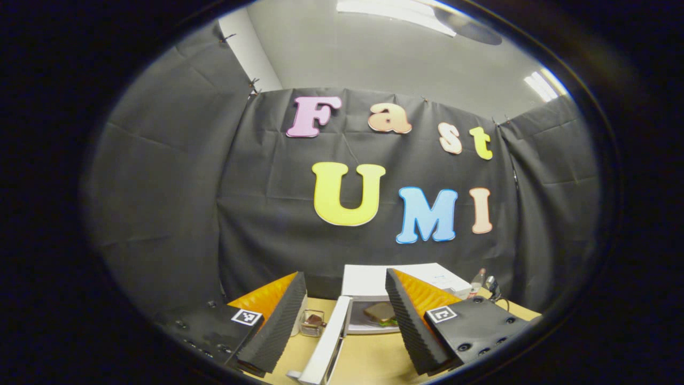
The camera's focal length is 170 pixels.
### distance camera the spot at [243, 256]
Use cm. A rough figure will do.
Around 70 centimetres.

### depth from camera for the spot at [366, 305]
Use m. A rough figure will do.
Roughly 0.60 metres from the viewpoint.

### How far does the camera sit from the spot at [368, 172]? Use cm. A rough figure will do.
Approximately 82 centimetres.

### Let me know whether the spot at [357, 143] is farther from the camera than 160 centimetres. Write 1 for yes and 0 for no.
0

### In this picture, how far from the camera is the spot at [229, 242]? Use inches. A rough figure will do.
Close to 27 inches.

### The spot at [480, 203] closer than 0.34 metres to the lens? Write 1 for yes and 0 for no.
0

